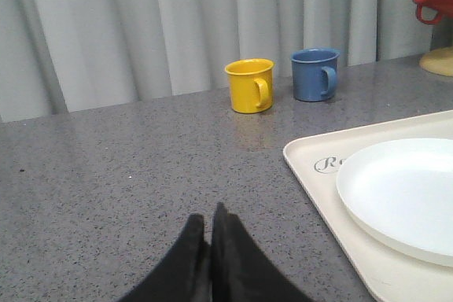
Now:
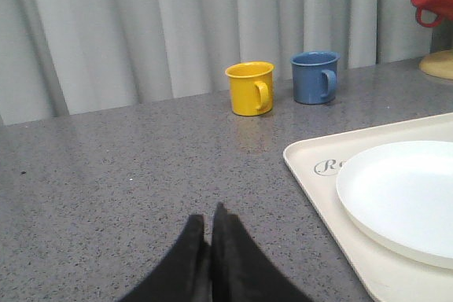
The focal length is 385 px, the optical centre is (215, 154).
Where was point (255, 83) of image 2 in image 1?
[255, 80]
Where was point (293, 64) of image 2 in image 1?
[293, 62]
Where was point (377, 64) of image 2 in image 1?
[377, 61]
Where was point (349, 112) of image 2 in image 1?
[349, 109]
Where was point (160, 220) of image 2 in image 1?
[160, 218]
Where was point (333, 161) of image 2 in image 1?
[333, 159]
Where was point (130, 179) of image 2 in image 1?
[130, 177]
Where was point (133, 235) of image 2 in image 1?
[132, 233]
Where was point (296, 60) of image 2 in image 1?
[295, 57]
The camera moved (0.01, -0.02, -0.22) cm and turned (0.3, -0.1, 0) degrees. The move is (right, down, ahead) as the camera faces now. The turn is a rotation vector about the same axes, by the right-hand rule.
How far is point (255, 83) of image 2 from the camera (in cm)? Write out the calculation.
Same point in image 1: (255, 80)
Lens distortion: small
With the camera's turn undone = (255, 80) rotated by (-0.3, 0.1, 0) degrees = (256, 82)
Shift in x = 256 - 255 = 1 px, too small to triangulate
Estimated depth ≈ 57.8 cm
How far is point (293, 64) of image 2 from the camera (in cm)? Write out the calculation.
Same point in image 1: (293, 62)
Lens distortion: small
With the camera's turn undone = (293, 62) rotated by (-0.3, 0.1, 0) degrees = (294, 64)
Shift in x = 294 - 293 = 1 px, too small to triangulate
Estimated depth ≈ 60.9 cm
